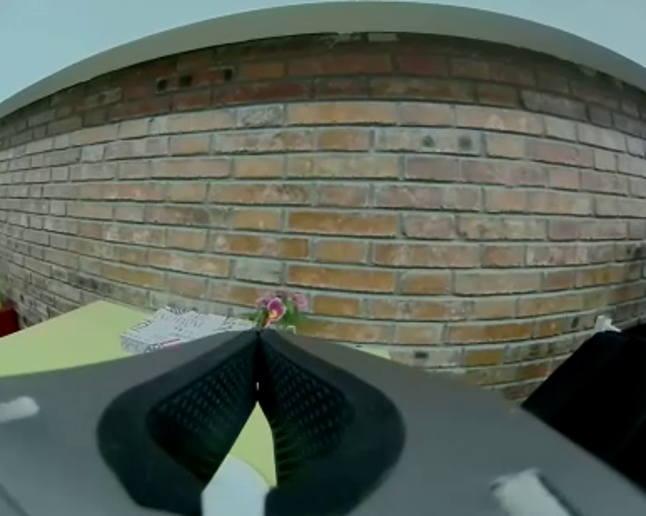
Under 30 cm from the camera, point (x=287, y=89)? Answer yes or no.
No

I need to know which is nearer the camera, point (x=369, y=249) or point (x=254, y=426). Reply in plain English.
That would be point (x=254, y=426).

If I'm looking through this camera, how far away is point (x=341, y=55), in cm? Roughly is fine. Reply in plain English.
Point (x=341, y=55) sits about 45 cm away.

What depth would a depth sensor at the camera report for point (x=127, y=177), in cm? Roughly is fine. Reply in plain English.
Looks like 51 cm.

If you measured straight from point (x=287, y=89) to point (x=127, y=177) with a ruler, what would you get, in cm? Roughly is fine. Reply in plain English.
About 48 cm apart.

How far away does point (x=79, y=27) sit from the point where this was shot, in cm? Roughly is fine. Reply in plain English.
I'd estimate 29 cm.

